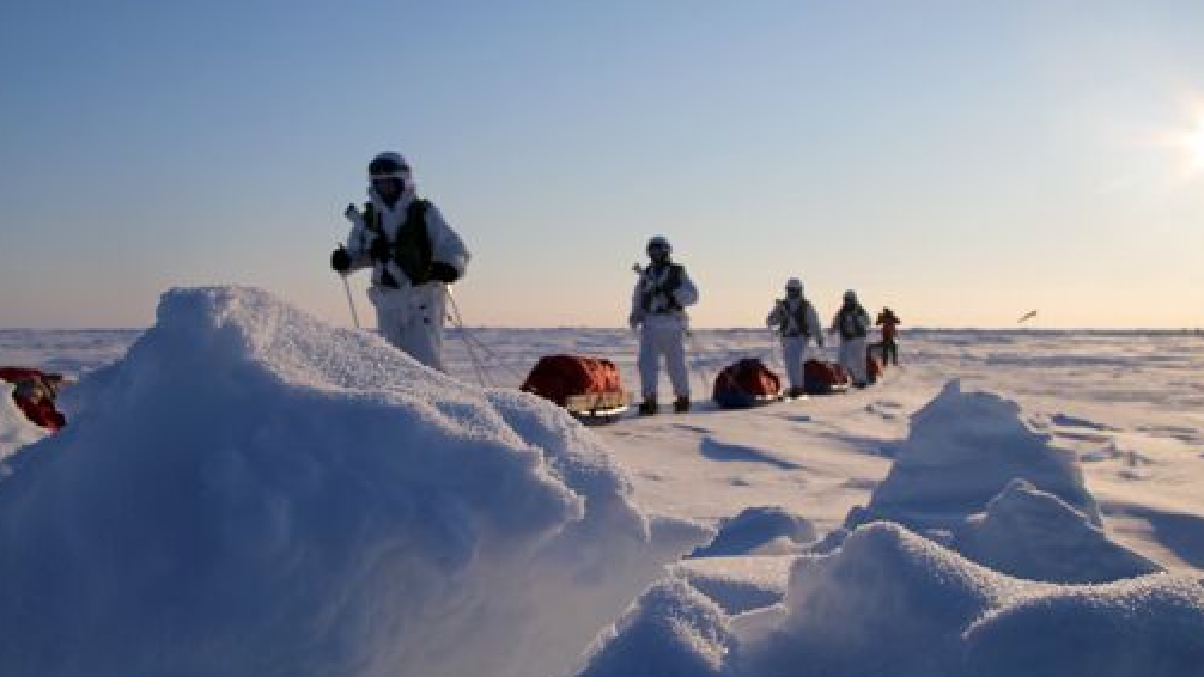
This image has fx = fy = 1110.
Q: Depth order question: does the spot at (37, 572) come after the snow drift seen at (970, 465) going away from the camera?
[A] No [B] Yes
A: A
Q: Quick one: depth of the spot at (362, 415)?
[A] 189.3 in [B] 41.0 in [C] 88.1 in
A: C
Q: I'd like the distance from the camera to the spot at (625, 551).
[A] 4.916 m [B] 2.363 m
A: B
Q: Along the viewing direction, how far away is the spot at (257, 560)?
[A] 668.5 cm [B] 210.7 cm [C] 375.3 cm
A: B
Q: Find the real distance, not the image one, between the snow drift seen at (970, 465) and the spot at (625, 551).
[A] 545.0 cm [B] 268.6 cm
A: B
